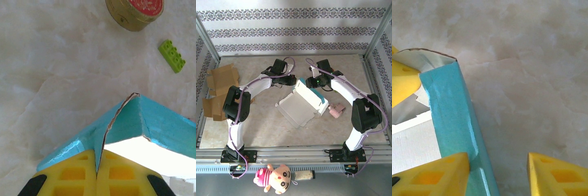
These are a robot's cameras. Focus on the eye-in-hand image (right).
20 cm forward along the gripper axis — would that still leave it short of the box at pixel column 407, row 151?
No.
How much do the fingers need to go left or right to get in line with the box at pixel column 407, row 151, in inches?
left: 5.5
